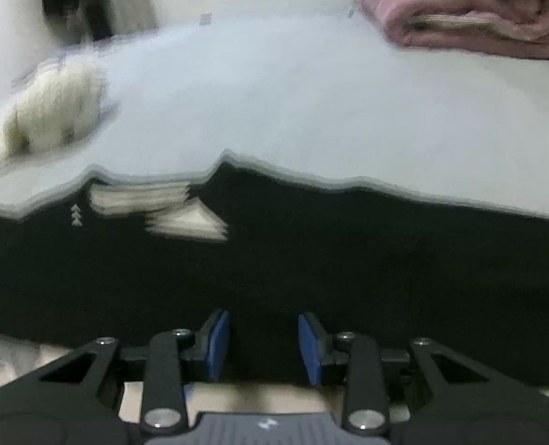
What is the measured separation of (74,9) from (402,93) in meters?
2.445

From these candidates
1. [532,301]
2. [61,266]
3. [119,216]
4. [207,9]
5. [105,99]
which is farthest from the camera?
[207,9]

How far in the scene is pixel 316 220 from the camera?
230mm

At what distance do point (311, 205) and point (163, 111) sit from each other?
0.327m

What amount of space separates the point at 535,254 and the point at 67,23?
114.92 inches

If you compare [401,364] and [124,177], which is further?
[124,177]

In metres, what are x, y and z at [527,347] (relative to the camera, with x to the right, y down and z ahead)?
(0.139, 0.067, 0.142)

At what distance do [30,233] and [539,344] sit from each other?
0.405 m

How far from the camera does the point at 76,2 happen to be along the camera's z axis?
1.718 metres

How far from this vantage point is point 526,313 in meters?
0.156

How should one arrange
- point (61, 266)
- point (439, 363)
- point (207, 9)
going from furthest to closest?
point (207, 9)
point (61, 266)
point (439, 363)

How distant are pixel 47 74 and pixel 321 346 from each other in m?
0.544

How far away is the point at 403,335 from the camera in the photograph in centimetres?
16.3

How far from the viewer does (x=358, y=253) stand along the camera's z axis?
0.675 ft

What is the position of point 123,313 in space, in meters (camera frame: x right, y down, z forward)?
(-0.091, 0.055, 0.189)

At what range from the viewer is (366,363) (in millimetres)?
83

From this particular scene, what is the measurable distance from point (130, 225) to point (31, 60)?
93.98 inches

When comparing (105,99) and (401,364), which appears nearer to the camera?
(401,364)

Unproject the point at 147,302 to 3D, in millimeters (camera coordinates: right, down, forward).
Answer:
(-76, 48, 194)

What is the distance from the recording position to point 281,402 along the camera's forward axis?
14.7 cm

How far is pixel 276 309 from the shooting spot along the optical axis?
0.181m

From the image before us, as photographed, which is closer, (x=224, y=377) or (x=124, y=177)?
(x=224, y=377)

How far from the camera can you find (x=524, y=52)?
1.662ft
